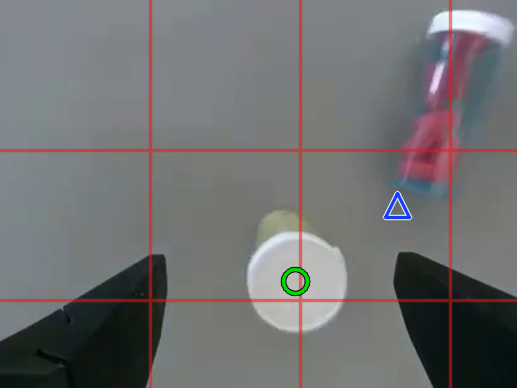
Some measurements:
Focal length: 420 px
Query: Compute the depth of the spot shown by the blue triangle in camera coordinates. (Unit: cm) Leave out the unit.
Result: 16
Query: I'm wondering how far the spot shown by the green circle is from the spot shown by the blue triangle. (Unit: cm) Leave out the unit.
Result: 8
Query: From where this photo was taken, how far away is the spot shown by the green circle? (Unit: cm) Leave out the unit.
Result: 10
